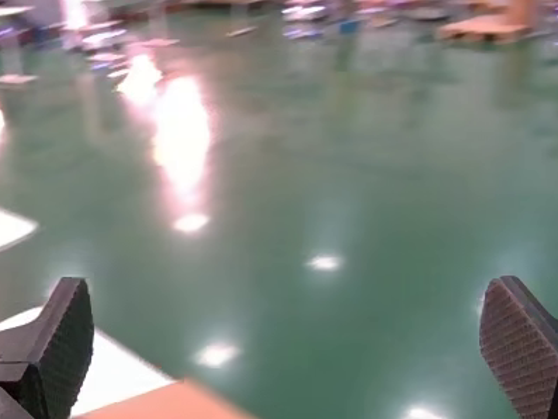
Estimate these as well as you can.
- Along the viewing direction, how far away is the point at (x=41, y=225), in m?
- 2.75 m
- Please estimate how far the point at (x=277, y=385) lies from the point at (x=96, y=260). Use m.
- 1.04 m
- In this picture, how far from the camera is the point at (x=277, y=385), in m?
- 1.80 m
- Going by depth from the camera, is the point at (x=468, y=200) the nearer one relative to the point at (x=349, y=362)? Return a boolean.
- False
